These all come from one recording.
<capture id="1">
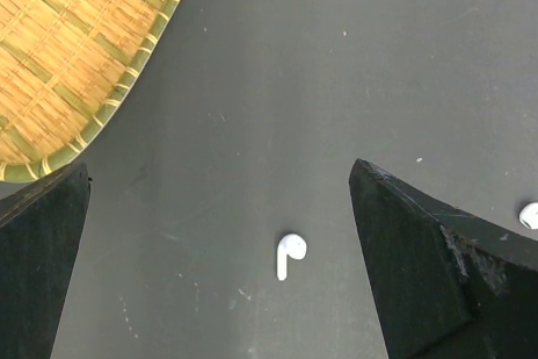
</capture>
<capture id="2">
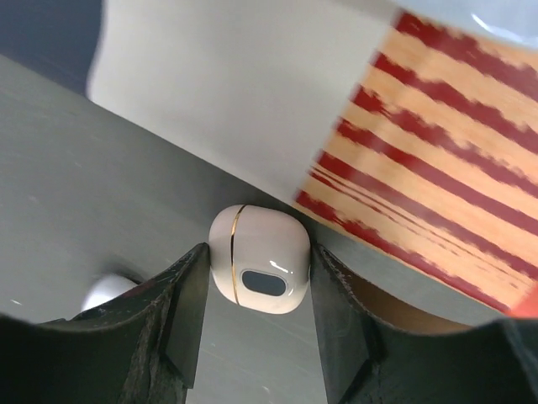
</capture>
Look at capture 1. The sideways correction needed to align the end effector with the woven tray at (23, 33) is fourteen centimetres to the left.
